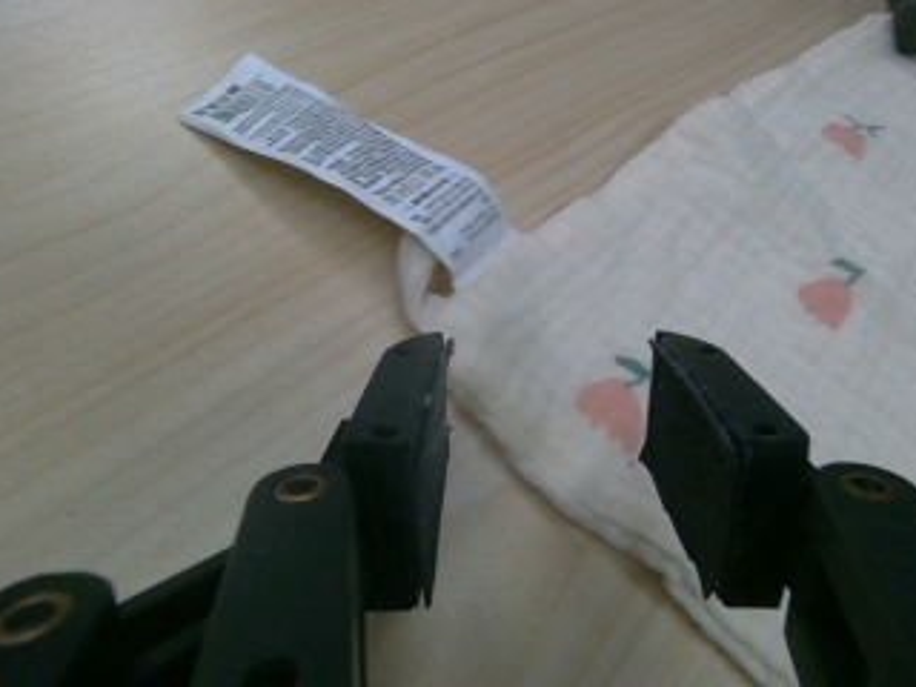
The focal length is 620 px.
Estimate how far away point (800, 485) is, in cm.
7.2
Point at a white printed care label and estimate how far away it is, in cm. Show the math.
Pixel: (264, 110)
Endpoints: (220, 81), (497, 249)
Size in pixels = √((497 - 220)² + (249 - 81)²) = 324 px
Real size ≈ 8.9 cm
Depth = focal length · real size / size in pixels = 620 · 8.9 / 324 = 17.0 cm
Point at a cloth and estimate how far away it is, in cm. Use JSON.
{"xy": [845, 230], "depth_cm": 19.4}
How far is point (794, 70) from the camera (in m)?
0.234
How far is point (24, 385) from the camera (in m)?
0.117
